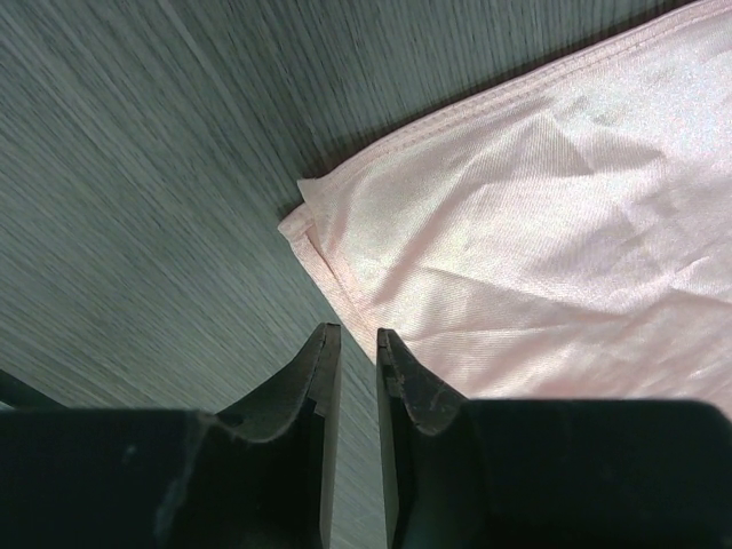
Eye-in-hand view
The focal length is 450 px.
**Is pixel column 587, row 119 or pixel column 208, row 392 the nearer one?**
pixel column 587, row 119

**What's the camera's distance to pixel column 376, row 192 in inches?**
6.5

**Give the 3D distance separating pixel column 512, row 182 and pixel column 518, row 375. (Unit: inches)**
5.2

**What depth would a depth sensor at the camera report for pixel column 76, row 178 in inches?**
5.4

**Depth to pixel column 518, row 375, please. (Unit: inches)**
10.3

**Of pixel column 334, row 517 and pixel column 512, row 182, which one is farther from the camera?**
pixel column 334, row 517

